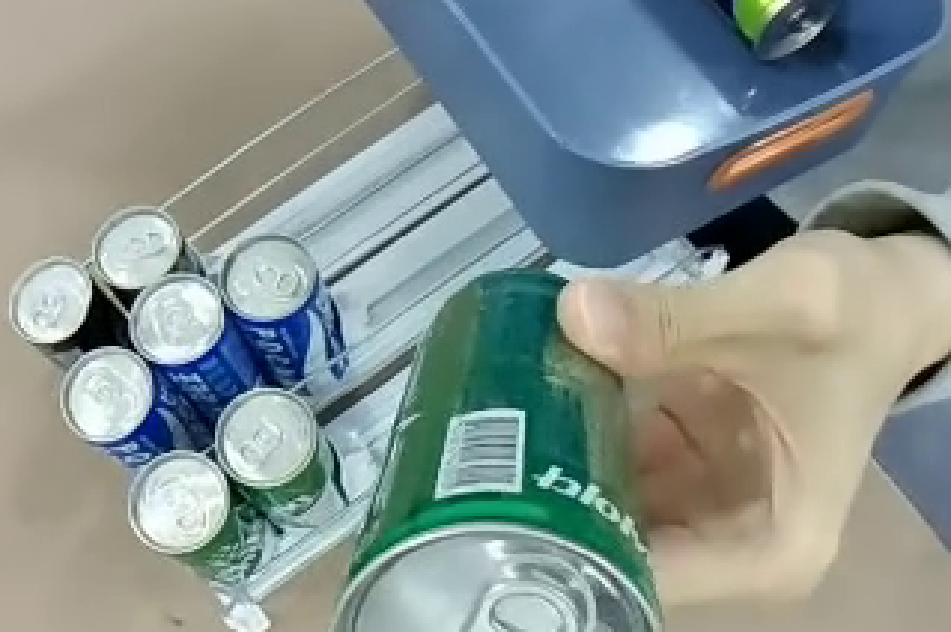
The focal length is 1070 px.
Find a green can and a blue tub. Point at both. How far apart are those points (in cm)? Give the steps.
Green can: at (186, 511), depth: about 51.9 cm
Blue tub: at (594, 79), depth: about 47.7 cm
Offset in the image plane: about 28.3 cm
Depth offset = 51.9 - 47.7 = 4.2 cm
Straight-line distance = sqrt(offset in the image plane^2 + depth offset^2) = sqrt(28.3^2 + 4.2^2) = 28.6 cm
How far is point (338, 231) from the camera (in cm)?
70.9
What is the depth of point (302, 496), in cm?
55.5
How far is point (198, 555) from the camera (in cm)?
52.2
